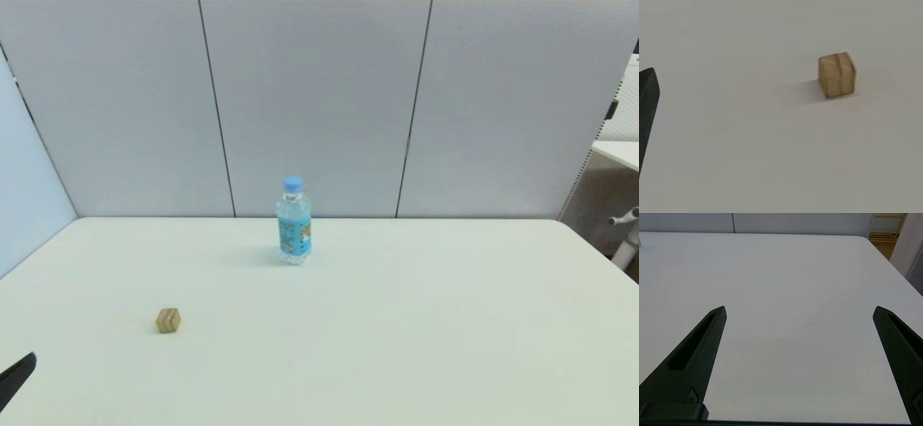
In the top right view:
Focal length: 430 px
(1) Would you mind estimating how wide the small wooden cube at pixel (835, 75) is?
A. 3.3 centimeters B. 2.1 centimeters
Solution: A. 3.3 centimeters
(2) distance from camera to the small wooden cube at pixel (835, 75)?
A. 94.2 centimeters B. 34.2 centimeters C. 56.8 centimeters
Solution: B. 34.2 centimeters
